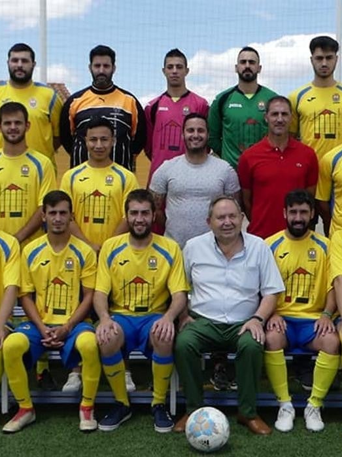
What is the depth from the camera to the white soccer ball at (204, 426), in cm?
346.5
